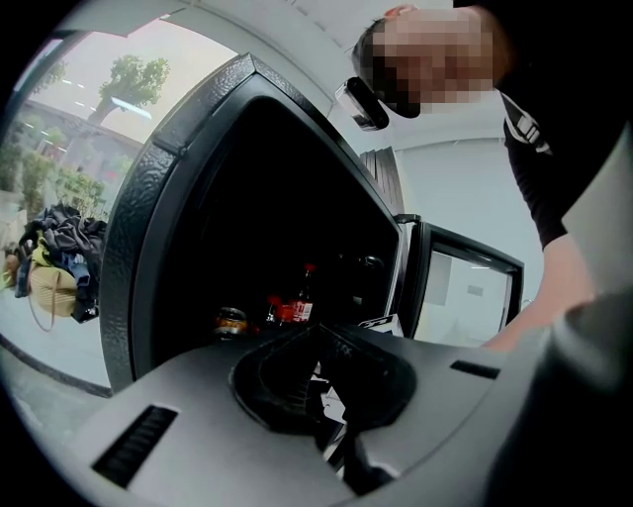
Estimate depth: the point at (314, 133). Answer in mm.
112
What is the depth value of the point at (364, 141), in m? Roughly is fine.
1.15
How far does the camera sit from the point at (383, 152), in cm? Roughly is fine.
83
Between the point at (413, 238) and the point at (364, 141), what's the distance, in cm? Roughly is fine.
135
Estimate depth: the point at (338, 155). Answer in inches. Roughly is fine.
5
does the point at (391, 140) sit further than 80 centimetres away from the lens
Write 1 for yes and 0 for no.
1
